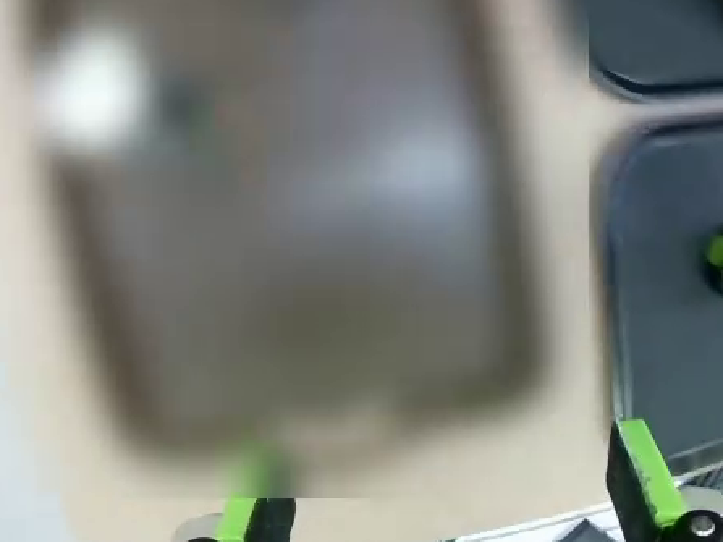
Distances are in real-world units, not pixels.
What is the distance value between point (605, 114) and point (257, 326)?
0.261 metres

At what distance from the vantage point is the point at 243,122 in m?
0.341

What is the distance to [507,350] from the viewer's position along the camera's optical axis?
372mm

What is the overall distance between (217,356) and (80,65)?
0.689 feet

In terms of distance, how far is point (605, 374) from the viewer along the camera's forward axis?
0.378 meters

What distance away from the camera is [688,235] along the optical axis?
1.169 ft

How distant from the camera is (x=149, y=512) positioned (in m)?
0.398

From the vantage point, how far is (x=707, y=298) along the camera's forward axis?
1.202ft

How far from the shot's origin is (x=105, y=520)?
1.316 ft

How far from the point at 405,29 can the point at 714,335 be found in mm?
306

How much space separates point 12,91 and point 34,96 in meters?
0.020

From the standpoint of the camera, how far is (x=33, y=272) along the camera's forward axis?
14.21 inches

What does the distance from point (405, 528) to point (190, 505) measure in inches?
6.32

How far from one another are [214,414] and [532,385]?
0.217 meters

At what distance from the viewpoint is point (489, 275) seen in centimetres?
36.1

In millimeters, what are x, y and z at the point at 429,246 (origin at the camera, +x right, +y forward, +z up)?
(41, 357, 15)

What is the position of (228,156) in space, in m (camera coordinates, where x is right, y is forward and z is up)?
(-0.081, 0.346, 0.069)

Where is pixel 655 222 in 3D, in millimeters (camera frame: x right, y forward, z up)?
(195, 355, 34)
